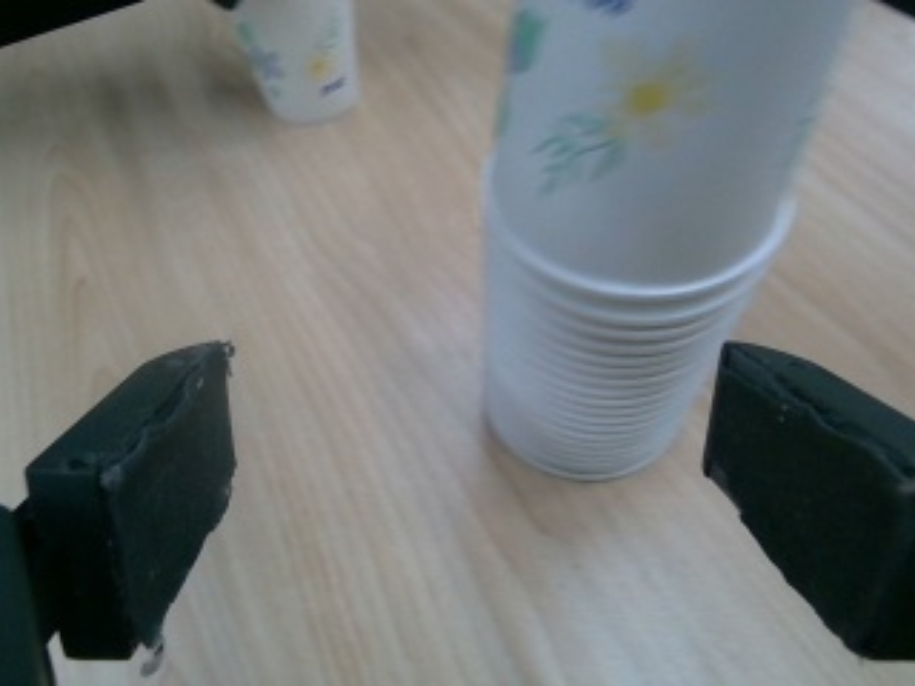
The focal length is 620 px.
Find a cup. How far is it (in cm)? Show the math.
Pixel: (293, 32)
Opposite edges: (250, 61), (355, 61)
Size in pixels = 355 - 250 = 105 px
Actual size ~ 5.5 cm
Distance from the camera = focal length * actual size / size in pixels = 620 * 5.5 / 105 = 32.5 cm
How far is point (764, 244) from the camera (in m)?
0.141
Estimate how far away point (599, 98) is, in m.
0.108
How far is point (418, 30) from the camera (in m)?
0.394
